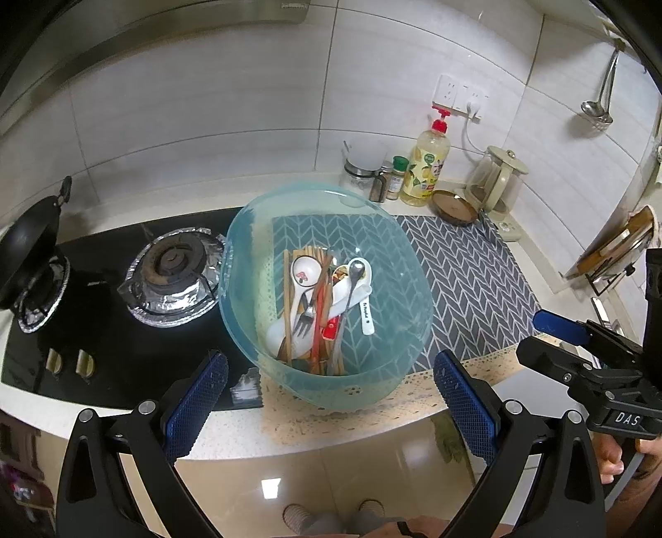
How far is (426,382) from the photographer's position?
33.1 centimetres

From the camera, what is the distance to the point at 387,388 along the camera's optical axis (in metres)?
0.218

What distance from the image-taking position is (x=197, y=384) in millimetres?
81

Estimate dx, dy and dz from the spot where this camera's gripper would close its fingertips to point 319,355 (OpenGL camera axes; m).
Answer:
(-0.014, -0.062, -0.195)

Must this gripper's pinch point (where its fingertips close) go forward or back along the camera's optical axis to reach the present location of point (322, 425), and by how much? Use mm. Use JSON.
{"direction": "forward", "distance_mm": 147}

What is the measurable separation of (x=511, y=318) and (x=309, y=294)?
41.7 cm

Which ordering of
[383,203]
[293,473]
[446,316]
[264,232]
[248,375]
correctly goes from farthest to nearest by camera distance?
[293,473]
[383,203]
[264,232]
[446,316]
[248,375]

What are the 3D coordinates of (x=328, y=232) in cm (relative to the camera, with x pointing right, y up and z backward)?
(-0.4, 9.7, -50.1)

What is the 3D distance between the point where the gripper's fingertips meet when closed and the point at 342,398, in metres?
0.103

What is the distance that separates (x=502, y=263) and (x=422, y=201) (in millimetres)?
264

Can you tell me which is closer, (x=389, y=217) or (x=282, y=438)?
(x=282, y=438)

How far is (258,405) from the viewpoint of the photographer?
0.286 metres

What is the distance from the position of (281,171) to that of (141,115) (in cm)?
37.3

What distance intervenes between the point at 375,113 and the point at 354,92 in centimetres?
7.3

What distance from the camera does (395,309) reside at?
0.369m

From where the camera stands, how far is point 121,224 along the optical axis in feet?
1.492

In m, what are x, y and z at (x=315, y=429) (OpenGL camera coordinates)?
(-0.019, -0.180, -0.274)

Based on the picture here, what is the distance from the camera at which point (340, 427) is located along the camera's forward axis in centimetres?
28.0

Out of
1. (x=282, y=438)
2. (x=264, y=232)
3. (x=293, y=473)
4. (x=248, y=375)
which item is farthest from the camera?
(x=293, y=473)

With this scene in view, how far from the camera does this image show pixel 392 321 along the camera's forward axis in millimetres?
371

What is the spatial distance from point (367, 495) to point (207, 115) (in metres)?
1.344

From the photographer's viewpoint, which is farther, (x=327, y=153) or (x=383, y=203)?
(x=383, y=203)

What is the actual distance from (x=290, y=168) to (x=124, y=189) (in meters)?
0.436

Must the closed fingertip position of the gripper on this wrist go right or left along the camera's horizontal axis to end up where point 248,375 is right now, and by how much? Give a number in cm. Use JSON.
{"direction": "left", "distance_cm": 10.8}

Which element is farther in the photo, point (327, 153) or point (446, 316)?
point (327, 153)

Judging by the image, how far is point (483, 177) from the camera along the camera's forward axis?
599 millimetres

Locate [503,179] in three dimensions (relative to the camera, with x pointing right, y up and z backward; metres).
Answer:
(0.419, 0.247, -0.477)
